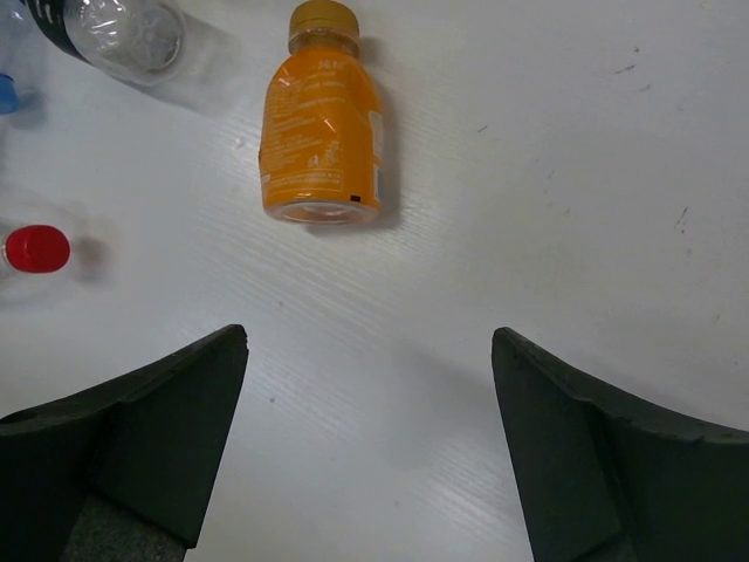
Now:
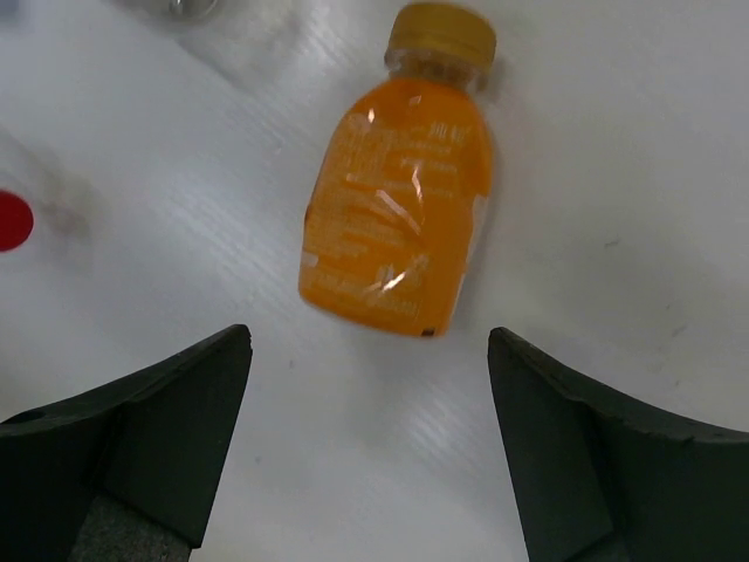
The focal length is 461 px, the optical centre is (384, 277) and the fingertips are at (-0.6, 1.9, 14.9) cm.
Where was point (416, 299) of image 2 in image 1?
[337, 170]
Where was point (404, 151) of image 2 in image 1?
[306, 83]
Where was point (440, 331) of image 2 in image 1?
[368, 201]
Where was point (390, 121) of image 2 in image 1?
[296, 76]
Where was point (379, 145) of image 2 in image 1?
[293, 92]
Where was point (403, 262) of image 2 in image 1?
[322, 150]
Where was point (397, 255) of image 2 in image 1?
[318, 148]
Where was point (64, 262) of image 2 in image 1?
[94, 285]
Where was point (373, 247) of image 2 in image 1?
[303, 151]
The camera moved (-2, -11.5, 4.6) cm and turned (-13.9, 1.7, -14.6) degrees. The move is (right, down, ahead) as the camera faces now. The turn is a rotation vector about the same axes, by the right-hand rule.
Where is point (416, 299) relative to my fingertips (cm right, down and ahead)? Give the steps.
Match in image 1: (337, 170)
Lens distortion: small
With the camera's turn undone = (337, 170) rotated by (13.9, -1.7, 14.6) degrees = (365, 32)
Parallax in y = 32 - 299 = -267 px
Pixels from centre = 32 - 277 = -245 px
Depth = (focal length × move down - pixels from centre × move ahead) / parallax = (461 × (-11.5) - (-245) × 4.6) / (-267) = (-5301.5 - (-1127)) / (-267) = -4174.5 / (-267) = 15.6 cm
Right of the camera = (x - centre x) × depth / focal length = (416 - 384) × 15.6 / 461 = 1.1 cm
Down from the camera = (y - centre y) × depth / focal length = (299 - 277) × 15.6 / 461 = 0.7 cm
Offset = (right, down, depth) - fingertips = (1.1, 0.7, 15.6) - (-0.6, 1.9, 14.9) = (1.7, -1.2, 0.7) cm
Is that point where the fingertips would close? maybe
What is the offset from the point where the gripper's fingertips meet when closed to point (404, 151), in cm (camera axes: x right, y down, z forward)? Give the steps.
Match in image 1: (306, 83)
Lens distortion: small
With the camera's turn undone = (306, 83) rotated by (13.9, -1.7, 14.6) degrees = (354, -86)
Parallax in y = -86 - 151 = -237 px
Pixels from centre = -86 - 277 = -363 px
Depth = (focal length × move down - pixels from centre × move ahead) / parallax = (461 × (-11.5) - (-363) × 4.6) / (-237) = (-5301.5 - (-1669.8)) / (-237) = -3631.7 / (-237) = 15.3 cm
Right of the camera = (x - centre x) × depth / focal length = (404 - 384) × 15.3 / 461 = 0.7 cm
Down from the camera = (y - centre y) × depth / focal length = (151 - 277) × 15.3 / 461 = -4.2 cm
Offset = (right, down, depth) - fingertips = (0.7, -4.2, 15.3) - (-0.6, 1.9, 14.9) = (1.3, -6.1, 0.4) cm
Is that point where the fingertips would close? no
